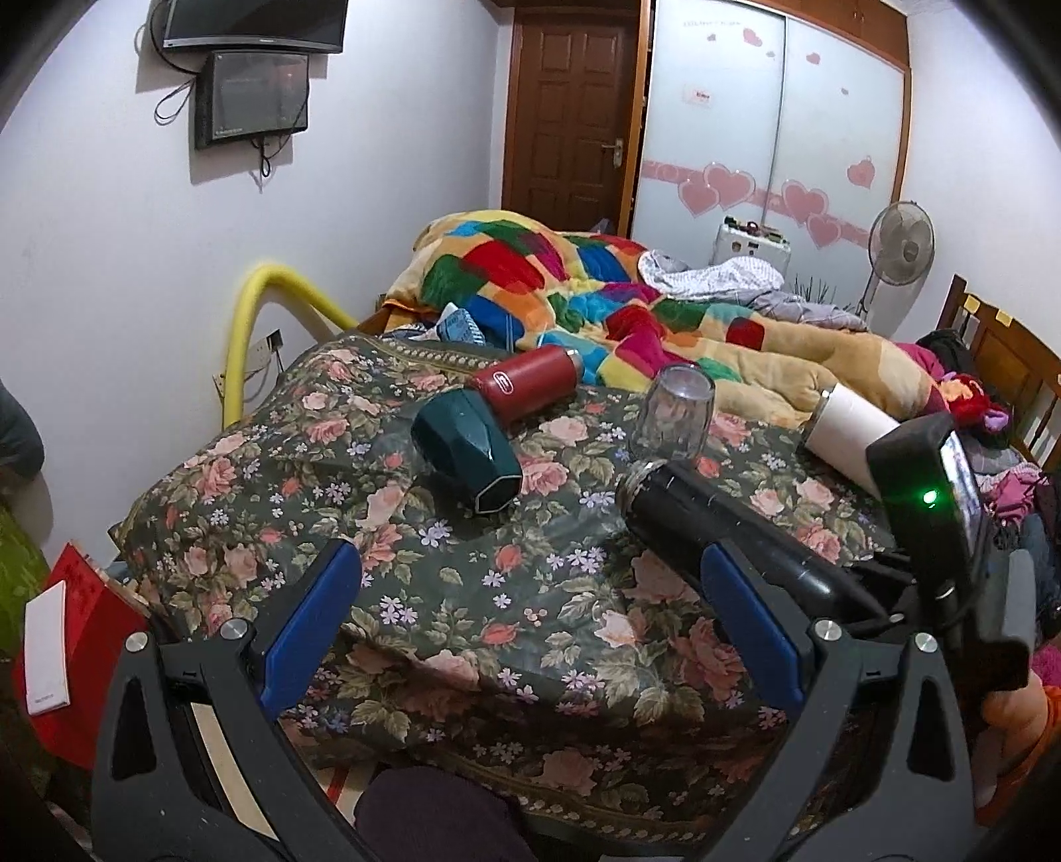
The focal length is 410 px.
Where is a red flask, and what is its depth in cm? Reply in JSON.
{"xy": [524, 382], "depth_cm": 39.1}
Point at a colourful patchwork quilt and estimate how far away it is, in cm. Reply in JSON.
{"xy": [597, 292], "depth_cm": 94.5}
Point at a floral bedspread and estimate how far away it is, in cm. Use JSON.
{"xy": [465, 597], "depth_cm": 26.9}
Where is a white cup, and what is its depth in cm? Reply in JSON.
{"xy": [849, 431], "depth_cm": 32.8}
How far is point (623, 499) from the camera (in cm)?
26.8
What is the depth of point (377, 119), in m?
1.281
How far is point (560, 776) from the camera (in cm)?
26.9
